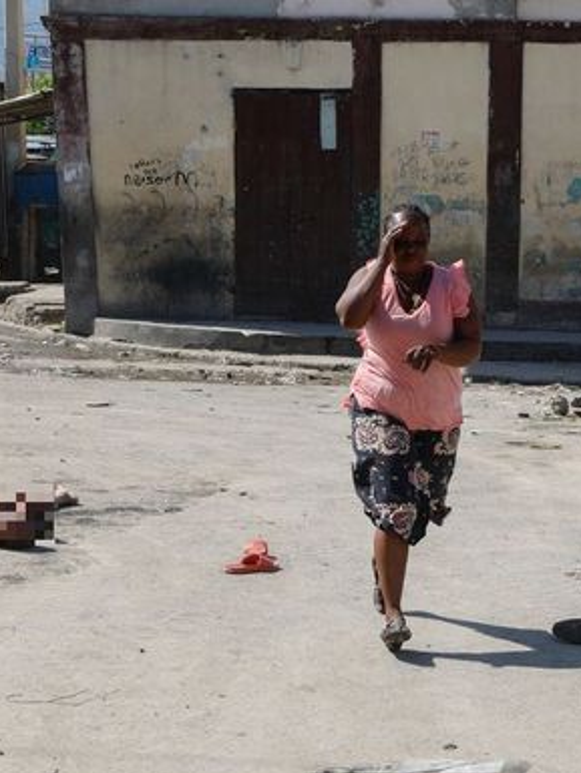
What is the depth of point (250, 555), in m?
7.539
